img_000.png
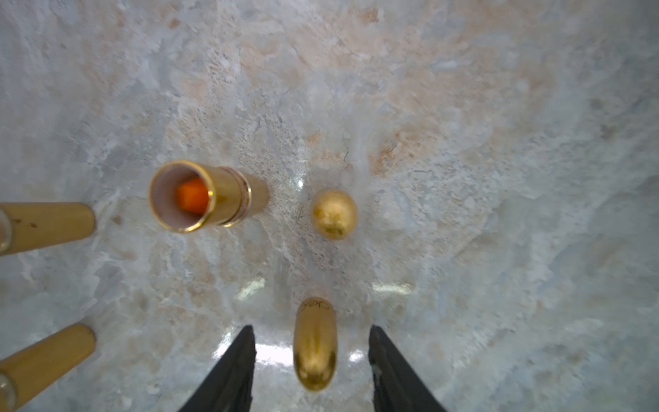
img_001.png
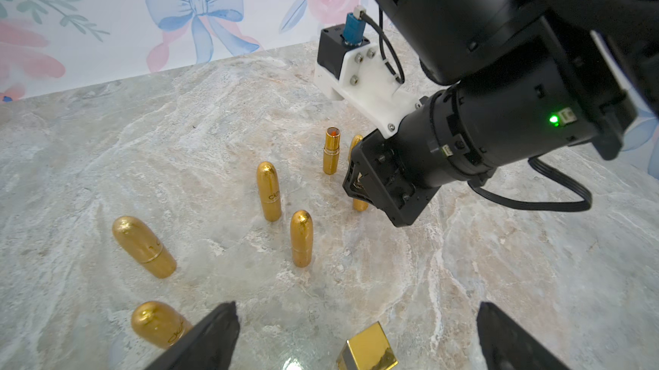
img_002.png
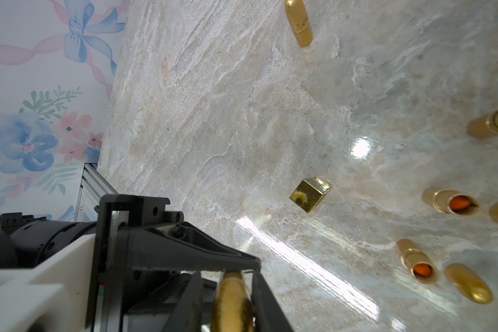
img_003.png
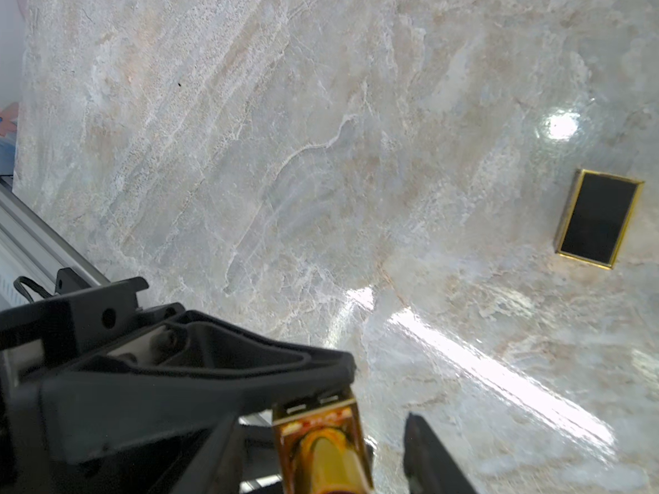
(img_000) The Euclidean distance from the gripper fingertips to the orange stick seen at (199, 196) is 7.1 cm.
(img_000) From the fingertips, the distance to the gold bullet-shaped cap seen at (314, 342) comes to 1.3 cm.
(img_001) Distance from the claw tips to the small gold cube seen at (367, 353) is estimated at 7.2 cm.
